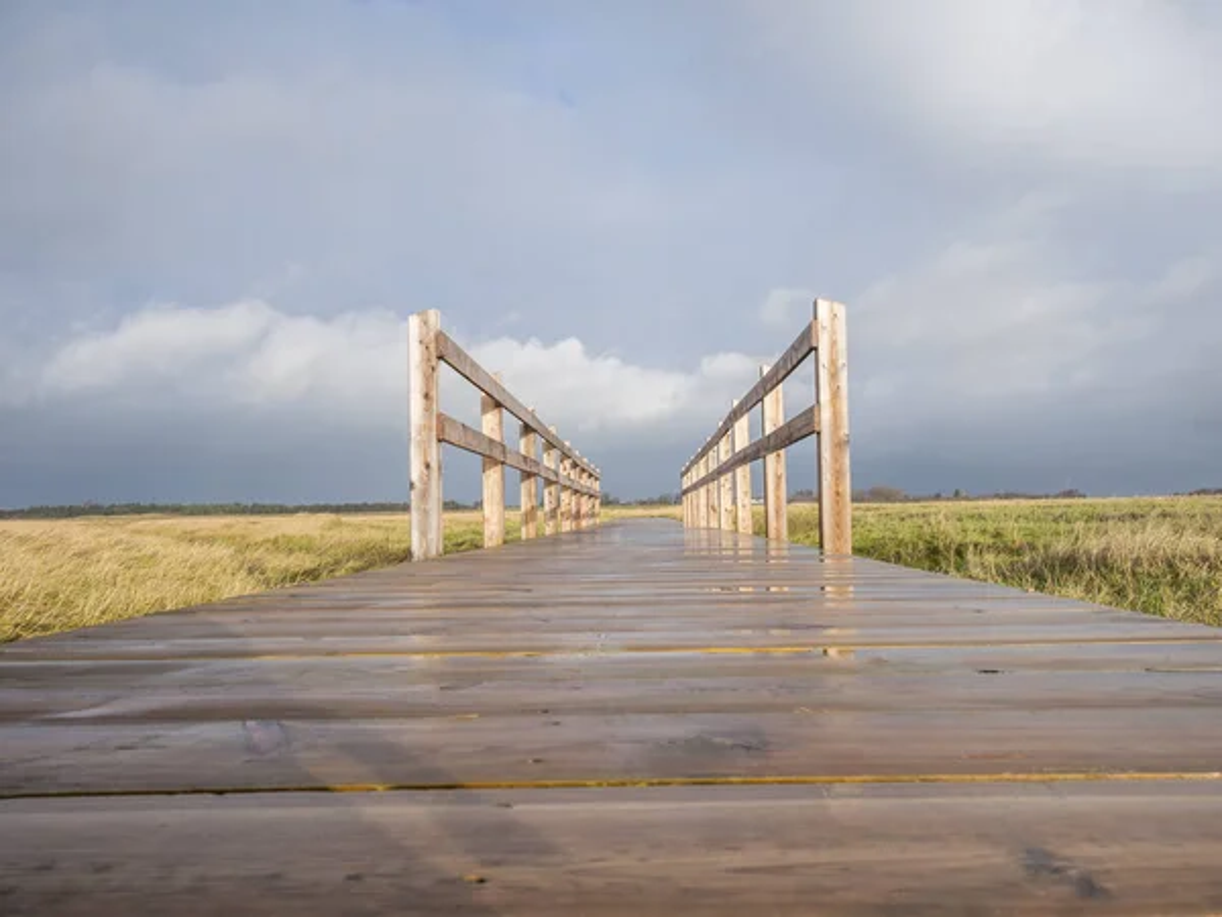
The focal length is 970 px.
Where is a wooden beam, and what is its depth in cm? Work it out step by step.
Location: (424, 435)
Endpoints: (422, 312), (426, 559)
Apparent size = √((426 - 422)² + (559 - 312)²) = 247 px
True size ≈ 105.9 cm
Distance from the camera = focal length · true size / apparent size = 970 · 105.9 / 247 = 415.9 cm
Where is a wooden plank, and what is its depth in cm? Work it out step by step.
Location: (834, 430)
Endpoints: (829, 300), (838, 553)
Apparent size = √((838 - 829)² + (553 - 300)²) = 253 px
True size ≈ 110.1 cm
Distance from the camera = focal length · true size / apparent size = 970 · 110.1 / 253 = 422.1 cm
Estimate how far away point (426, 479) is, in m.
4.15
